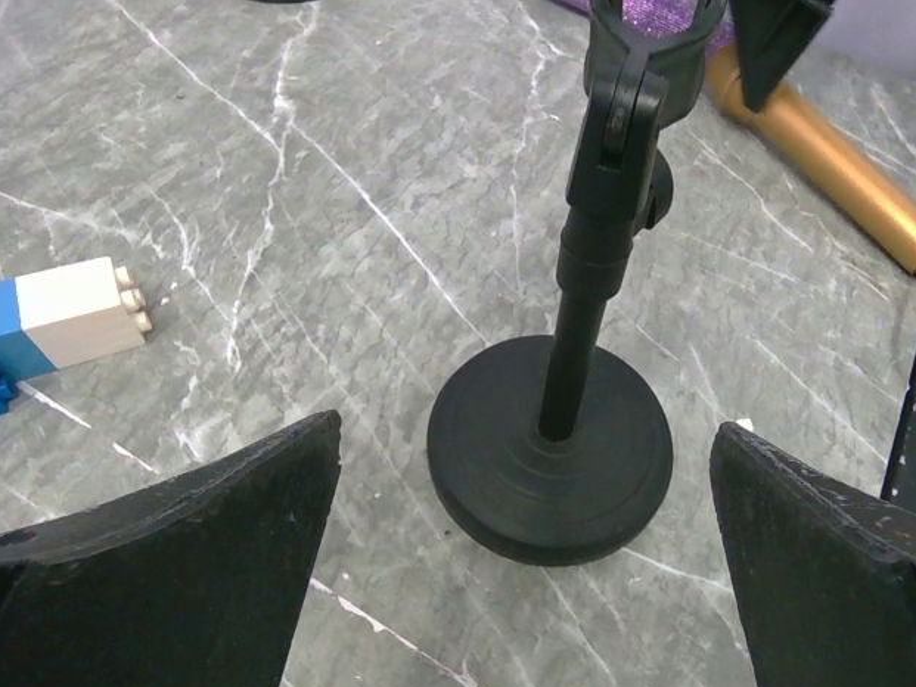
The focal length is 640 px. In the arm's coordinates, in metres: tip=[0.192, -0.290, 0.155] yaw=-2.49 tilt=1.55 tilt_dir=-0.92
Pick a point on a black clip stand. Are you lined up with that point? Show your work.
Black clip stand: at (549, 444)
Spot straight below the gripper: (493, 611)
Gap right in the image ≈ 0.019 m
Gap up in the image ≈ 0.068 m
Image right, in the arm's axes = (cos(yaw), sin(yaw)) = (cos(-2.49), sin(-2.49)) = (-0.795, -0.606)
Image up, in the arm's axes = (-sin(yaw), cos(yaw)) = (0.606, -0.795)
Move = gap right × image right + gap up × image up = 0.019 × (-0.795, -0.606) + 0.068 × (0.606, -0.795) = (0.026, -0.066) m
Goal = tip + move = (0.192, -0.290) + (0.026, -0.066) = (0.218, -0.356) m
Distance to move = √(0.026² + (-0.066)²) = 0.071 m
Lined up (within 0.02 m)? 0.071 ≥ 0.02, so no
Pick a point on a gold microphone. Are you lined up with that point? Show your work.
Gold microphone: at (788, 123)
Spot straight below the gripper: (493, 611)
Gap right in the image ≈ 0.182 m
Gap up in the image ≈ 0.324 m
Image right, in the arm's axes = (cos(yaw), sin(yaw)) = (cos(-2.49), sin(-2.49)) = (-0.795, -0.606)
Image up, in the arm's axes = (-sin(yaw), cos(yaw)) = (0.606, -0.795)
Move = gap right × image right + gap up × image up = 0.182 × (-0.795, -0.606) + 0.324 × (0.606, -0.795) = (0.052, -0.368) m
Goal = tip + move = (0.192, -0.290) + (0.052, -0.368) = (0.244, -0.658) m
Distance to move = √(0.052² + (-0.368)²) = 0.372 m
Lined up (within 0.02 m)? 0.372 ≥ 0.02, so no
